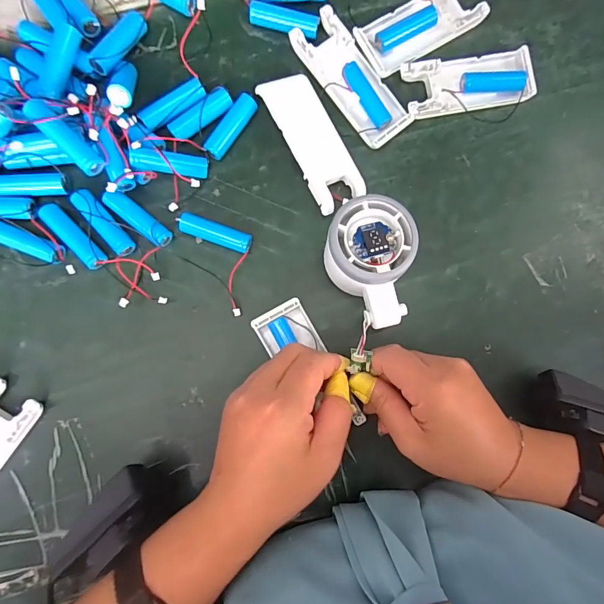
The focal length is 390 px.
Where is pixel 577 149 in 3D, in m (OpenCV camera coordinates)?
(0.231, -0.125, 0.316)

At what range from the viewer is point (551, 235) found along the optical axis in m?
0.310

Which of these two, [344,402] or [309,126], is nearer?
[344,402]

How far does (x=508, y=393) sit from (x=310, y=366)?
171 millimetres

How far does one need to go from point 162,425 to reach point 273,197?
0.190 meters

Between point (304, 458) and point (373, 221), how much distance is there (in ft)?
0.517

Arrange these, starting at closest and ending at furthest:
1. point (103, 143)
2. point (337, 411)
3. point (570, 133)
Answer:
1. point (337, 411)
2. point (103, 143)
3. point (570, 133)

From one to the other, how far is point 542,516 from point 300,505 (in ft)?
0.497

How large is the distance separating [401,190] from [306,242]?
0.285 feet

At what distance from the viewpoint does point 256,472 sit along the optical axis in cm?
21.7

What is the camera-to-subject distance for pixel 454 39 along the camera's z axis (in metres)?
0.323

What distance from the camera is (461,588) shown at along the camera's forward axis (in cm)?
19.4

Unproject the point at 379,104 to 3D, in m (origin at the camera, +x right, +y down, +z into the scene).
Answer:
(0.062, -0.147, 0.309)

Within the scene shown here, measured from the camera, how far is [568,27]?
0.326 meters

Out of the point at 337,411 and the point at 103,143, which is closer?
the point at 337,411

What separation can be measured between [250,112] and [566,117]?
257mm

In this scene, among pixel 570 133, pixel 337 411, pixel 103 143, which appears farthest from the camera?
pixel 570 133

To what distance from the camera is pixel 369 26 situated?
32.0 cm

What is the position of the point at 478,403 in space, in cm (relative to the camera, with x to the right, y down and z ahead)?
(11.4, 6.6, 23.6)

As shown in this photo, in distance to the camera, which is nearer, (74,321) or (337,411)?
(337,411)

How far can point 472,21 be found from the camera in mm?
320

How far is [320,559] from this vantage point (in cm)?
23.4

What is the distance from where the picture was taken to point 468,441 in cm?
23.2
